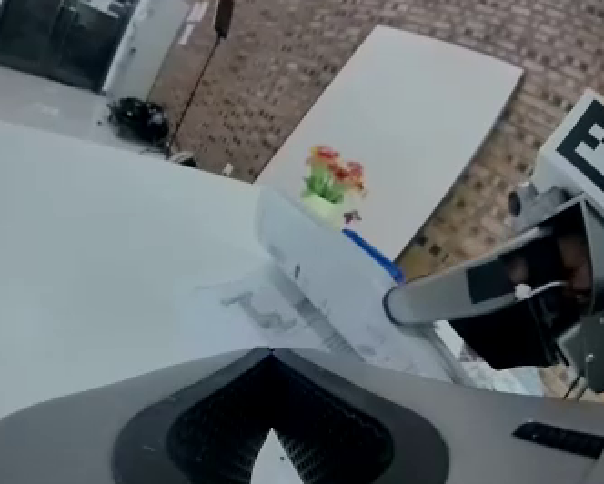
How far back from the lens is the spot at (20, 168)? 22.1 centimeters
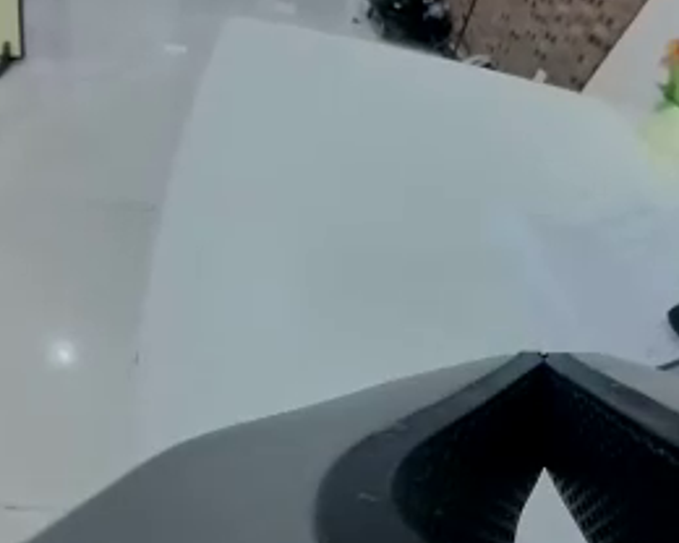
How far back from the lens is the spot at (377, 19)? 303.8 centimeters
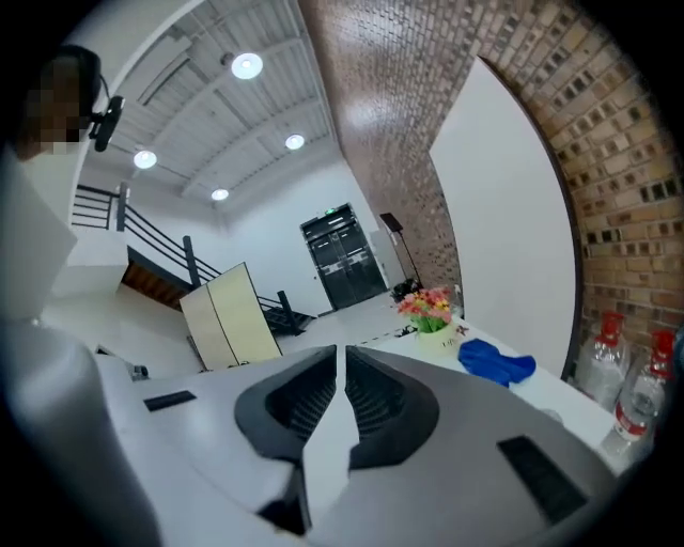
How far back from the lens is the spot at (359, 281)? 543.4 centimeters
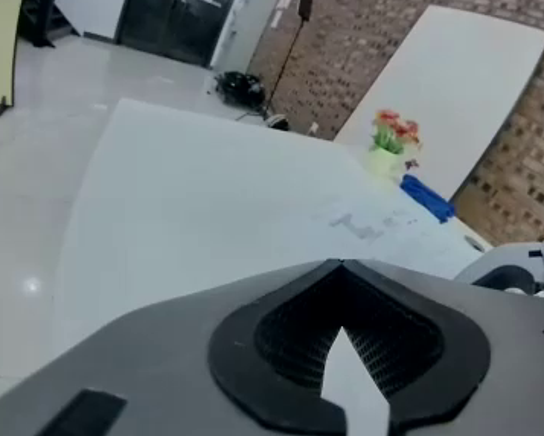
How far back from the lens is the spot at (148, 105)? 44.4 centimeters
